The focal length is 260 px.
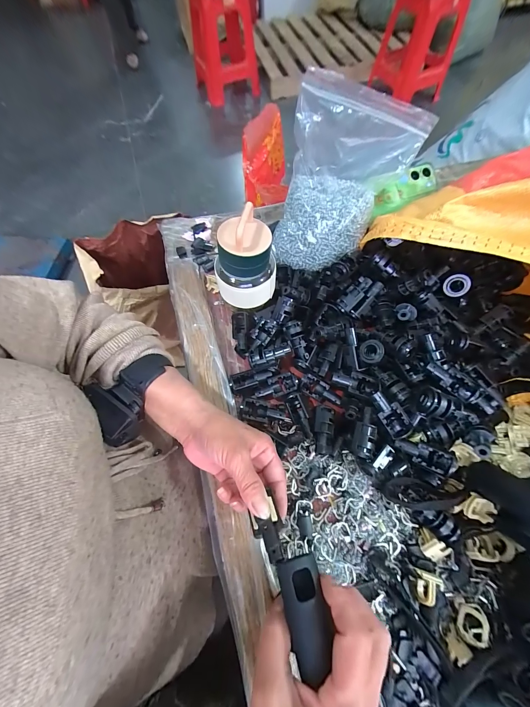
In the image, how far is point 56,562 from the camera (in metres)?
0.150

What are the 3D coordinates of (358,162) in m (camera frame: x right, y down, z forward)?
(0.118, -0.240, 0.326)

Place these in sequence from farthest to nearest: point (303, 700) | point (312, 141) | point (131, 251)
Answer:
point (131, 251), point (312, 141), point (303, 700)

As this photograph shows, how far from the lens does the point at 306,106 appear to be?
28.5 centimetres

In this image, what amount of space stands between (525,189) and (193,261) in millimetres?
383

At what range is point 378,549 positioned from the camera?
0.259 metres

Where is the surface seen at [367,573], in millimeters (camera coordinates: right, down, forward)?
(100, 214, 251)

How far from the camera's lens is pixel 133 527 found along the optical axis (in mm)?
224

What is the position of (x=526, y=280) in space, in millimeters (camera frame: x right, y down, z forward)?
(378, -105, 373)

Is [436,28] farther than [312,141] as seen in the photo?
Yes

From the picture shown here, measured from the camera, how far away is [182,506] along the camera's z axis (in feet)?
0.908

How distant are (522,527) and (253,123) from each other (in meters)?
0.843

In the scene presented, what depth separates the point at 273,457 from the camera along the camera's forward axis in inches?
9.69

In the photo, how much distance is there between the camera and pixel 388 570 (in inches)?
9.75

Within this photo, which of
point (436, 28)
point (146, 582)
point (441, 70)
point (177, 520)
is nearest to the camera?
point (146, 582)

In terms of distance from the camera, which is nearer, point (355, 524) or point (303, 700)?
point (303, 700)

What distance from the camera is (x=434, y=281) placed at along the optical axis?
1.086 ft

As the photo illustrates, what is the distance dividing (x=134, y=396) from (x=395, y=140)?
43.3 centimetres

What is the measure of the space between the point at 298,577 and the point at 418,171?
20.76 inches

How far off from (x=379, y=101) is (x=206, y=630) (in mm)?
613

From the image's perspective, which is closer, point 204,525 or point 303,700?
point 303,700

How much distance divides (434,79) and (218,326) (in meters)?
2.351

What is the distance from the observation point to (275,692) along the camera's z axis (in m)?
0.153
